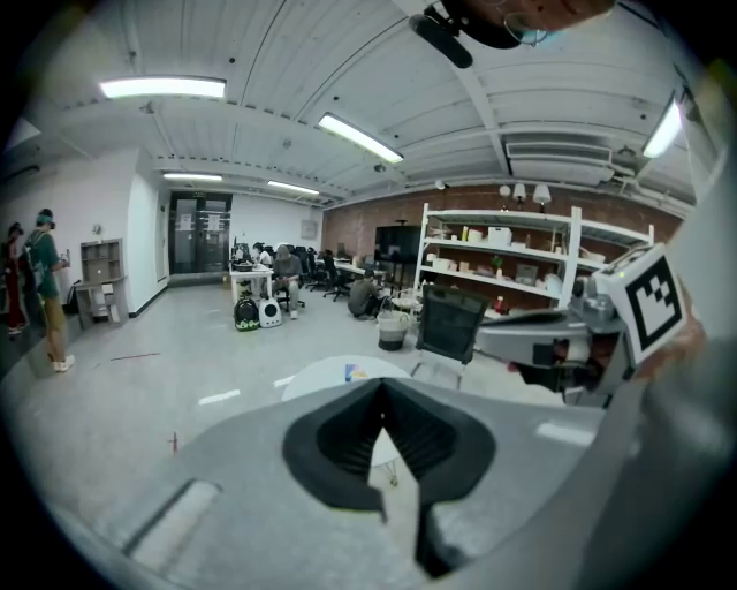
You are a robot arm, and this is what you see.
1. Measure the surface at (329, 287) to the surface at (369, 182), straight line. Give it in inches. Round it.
103 in
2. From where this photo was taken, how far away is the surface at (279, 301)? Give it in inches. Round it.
115 in
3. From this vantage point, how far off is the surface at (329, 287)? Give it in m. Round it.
3.93 m
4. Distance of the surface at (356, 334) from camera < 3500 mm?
Yes
